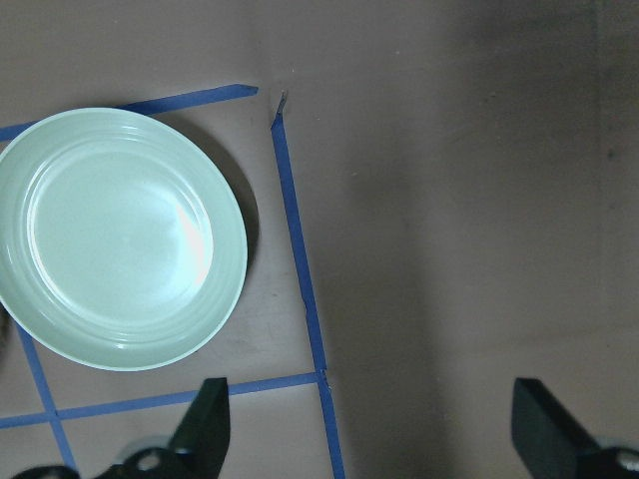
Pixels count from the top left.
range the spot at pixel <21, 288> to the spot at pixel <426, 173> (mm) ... 325
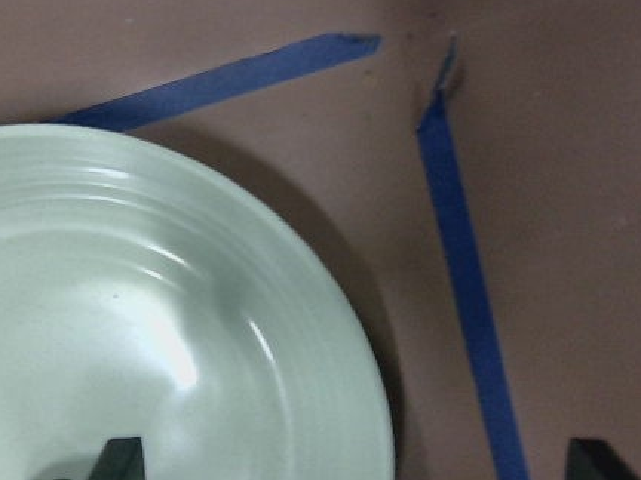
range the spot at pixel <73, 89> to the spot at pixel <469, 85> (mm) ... 119
